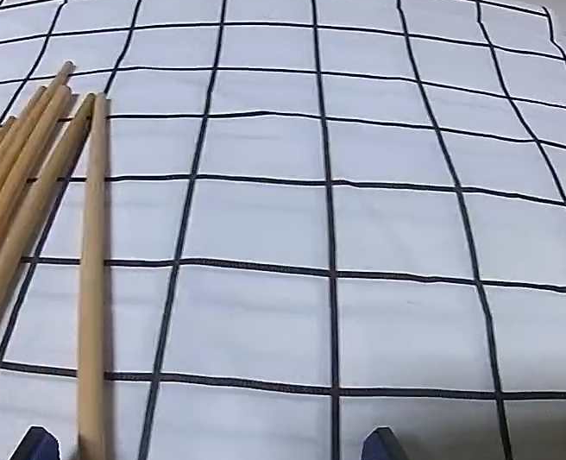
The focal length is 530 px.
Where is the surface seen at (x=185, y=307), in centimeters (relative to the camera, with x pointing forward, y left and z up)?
(14.6, 2.7, -2.2)

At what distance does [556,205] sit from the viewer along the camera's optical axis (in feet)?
0.60

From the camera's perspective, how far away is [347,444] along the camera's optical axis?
0.12 metres

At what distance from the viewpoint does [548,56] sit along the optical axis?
0.26 metres

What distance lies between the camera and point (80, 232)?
0.17 meters

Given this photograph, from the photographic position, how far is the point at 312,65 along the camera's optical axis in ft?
0.79

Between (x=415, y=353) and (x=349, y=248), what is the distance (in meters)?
0.04

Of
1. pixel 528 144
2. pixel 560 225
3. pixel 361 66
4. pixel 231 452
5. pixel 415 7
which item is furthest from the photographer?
pixel 415 7

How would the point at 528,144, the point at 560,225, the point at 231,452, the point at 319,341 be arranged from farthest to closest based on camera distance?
the point at 528,144
the point at 560,225
the point at 319,341
the point at 231,452

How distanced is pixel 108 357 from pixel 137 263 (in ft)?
0.11

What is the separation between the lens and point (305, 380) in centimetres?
13.4

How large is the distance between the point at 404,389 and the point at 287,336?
35 millimetres

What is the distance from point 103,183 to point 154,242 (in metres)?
0.04

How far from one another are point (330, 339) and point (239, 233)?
4.6 centimetres

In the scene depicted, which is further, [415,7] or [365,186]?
[415,7]

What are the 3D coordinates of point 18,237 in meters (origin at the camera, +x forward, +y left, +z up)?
(0.158, 0.086, 0.000)

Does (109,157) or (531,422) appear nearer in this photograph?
(531,422)

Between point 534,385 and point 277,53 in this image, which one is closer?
point 534,385

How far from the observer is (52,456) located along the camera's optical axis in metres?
0.10

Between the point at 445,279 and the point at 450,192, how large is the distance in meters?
0.04

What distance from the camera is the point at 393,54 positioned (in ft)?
0.82

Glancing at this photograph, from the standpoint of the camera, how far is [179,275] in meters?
0.15

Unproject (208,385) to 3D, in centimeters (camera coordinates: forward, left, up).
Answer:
(13.0, 1.9, -4.0)
